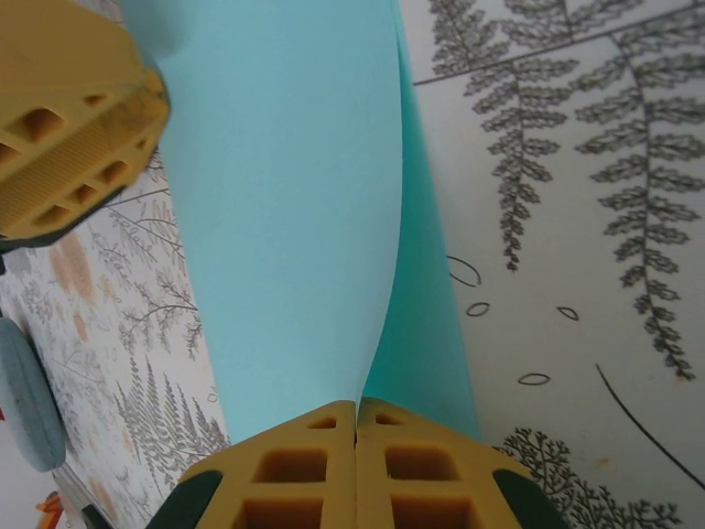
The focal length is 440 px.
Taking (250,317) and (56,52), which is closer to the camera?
(56,52)

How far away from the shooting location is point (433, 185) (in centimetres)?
8.0

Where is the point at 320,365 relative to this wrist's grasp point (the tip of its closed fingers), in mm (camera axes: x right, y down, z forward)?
(-10, -7, 23)

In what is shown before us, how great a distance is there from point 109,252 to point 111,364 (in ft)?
0.29

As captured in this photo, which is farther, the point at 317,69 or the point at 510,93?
the point at 317,69

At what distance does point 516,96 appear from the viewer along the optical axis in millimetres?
66

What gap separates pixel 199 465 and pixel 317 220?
2.23 inches

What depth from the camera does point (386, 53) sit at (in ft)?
0.26

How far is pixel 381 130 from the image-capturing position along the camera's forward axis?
0.274 ft

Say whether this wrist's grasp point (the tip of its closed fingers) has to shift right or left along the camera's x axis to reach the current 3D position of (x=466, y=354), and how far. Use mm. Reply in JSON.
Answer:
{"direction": "right", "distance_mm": 22}

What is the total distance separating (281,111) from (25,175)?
7.9 centimetres

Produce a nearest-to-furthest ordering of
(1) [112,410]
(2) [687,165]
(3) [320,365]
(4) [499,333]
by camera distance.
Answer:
(2) [687,165], (4) [499,333], (3) [320,365], (1) [112,410]

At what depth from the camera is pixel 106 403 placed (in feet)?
0.95

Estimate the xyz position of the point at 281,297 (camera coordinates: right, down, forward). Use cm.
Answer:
(-2.0, 0.9, 12.1)

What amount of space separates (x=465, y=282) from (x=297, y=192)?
0.05 meters

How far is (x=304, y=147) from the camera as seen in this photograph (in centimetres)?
9.9

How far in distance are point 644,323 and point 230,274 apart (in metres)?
0.11

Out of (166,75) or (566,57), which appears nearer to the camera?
(566,57)

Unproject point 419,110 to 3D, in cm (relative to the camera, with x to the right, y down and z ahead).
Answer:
(1.2, -2.7, 7.8)

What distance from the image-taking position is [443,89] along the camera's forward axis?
0.07 m

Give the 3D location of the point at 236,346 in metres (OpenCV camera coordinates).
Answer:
(-0.040, 0.028, 0.146)

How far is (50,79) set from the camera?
0.304 feet

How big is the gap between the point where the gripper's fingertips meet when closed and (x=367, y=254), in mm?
36

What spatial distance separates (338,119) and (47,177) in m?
0.09

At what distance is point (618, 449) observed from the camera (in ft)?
0.23

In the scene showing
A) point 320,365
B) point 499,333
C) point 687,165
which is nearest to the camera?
point 687,165

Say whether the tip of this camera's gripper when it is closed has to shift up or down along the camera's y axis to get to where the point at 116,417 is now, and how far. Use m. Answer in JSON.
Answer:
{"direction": "down", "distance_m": 0.067}
